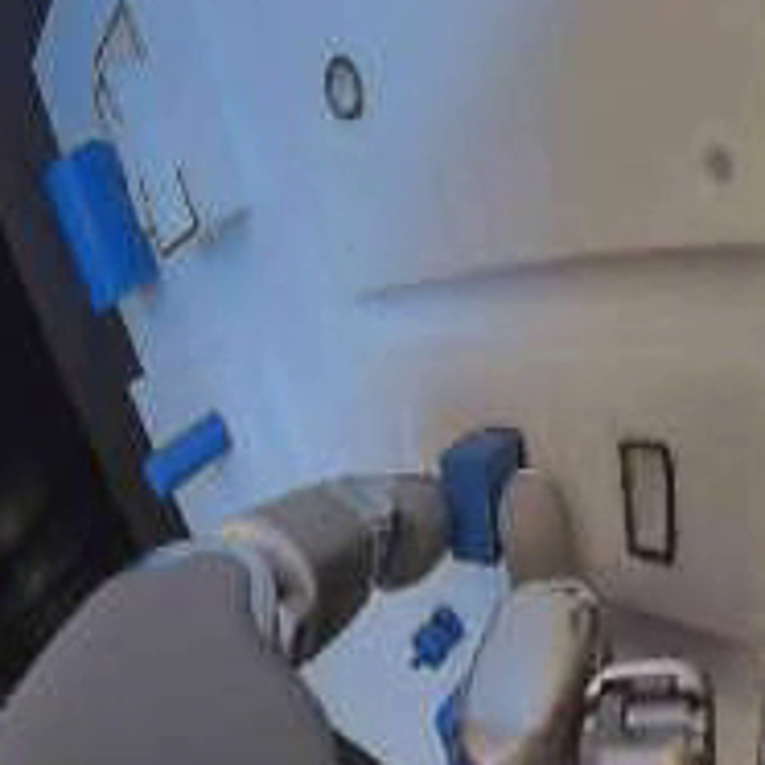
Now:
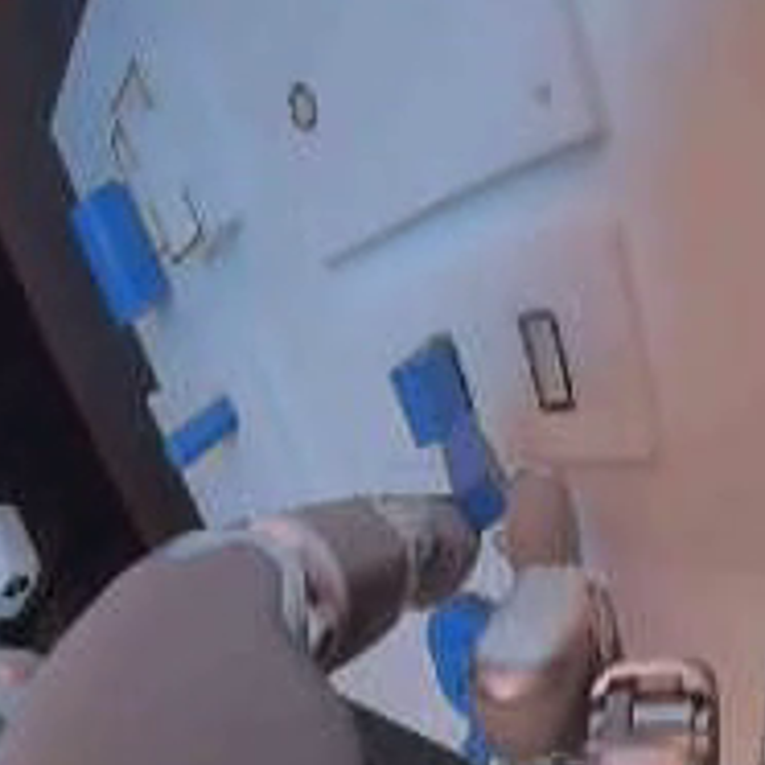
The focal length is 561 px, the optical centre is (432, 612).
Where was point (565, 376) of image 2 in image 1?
[669, 524]
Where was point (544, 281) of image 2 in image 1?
[666, 408]
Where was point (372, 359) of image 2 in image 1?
[411, 426]
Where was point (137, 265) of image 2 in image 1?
[122, 240]
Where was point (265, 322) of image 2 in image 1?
[272, 344]
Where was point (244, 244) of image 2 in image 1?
[252, 245]
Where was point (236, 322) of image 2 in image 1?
[236, 335]
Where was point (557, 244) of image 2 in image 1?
[693, 365]
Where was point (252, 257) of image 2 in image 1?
[261, 264]
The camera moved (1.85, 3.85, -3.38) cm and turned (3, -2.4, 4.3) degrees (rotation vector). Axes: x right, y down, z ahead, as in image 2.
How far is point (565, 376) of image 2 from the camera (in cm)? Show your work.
Same point in image 1: (669, 524)
Lens distortion: too large to triangulate
Depth by eye ~ 14.5 cm
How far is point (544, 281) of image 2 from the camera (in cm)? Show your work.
Same point in image 1: (666, 408)
Lens distortion: too large to triangulate
Depth by eye ~ 13.6 cm
